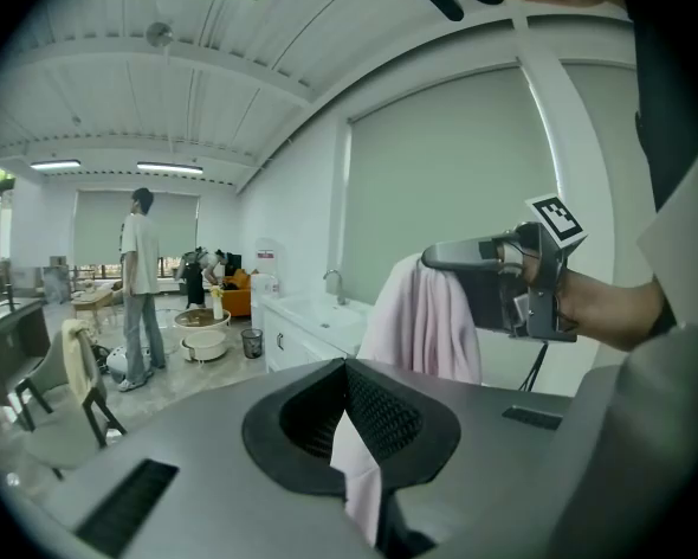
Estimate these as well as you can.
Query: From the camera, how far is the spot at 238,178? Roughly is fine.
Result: Around 3.80m
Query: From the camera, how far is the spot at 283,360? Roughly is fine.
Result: Around 1.27m
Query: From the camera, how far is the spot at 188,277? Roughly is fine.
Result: Around 2.37m
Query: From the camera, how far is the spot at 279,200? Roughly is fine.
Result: Around 2.39m
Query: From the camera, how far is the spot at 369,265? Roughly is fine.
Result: Around 1.49m
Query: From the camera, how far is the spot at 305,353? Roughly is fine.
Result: Around 1.01m
